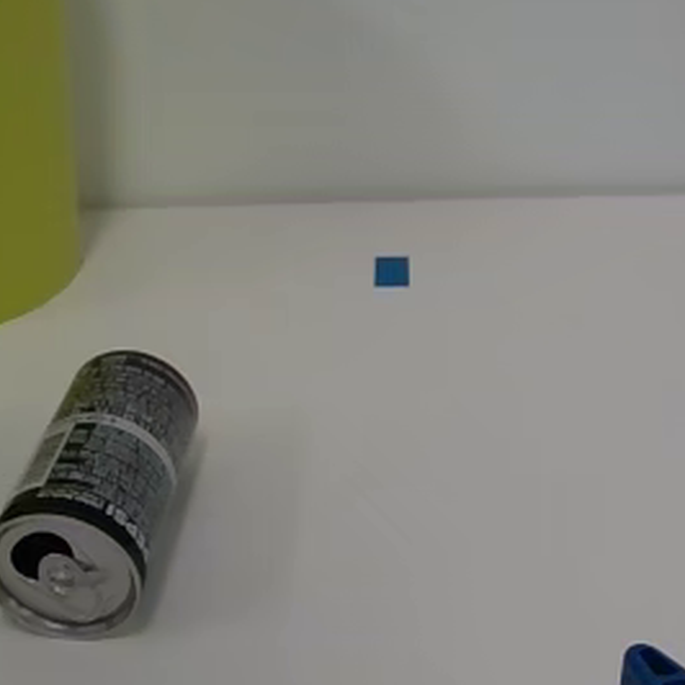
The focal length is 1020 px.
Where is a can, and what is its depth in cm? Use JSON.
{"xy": [99, 493], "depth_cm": 32.4}
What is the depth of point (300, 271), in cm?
57.3
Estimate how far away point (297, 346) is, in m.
0.50
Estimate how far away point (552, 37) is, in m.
0.60
